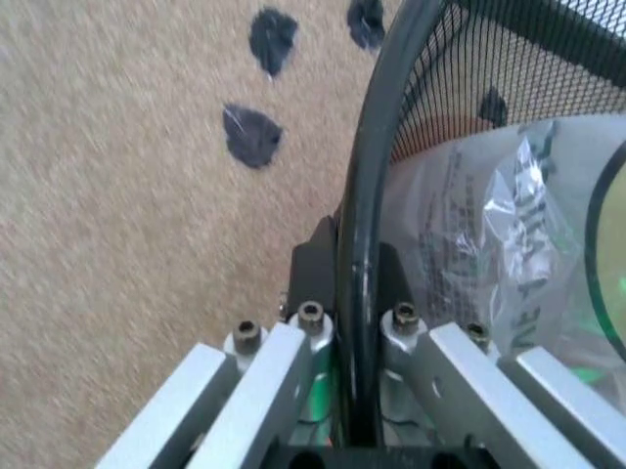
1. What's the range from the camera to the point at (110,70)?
0.303 m.
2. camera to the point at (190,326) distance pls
0.297 m.
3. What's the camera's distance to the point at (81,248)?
0.281 m.
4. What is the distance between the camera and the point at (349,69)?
0.371 m.
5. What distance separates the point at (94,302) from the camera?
0.279 m.
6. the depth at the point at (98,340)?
0.276 m.
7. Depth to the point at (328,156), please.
0.352 m.
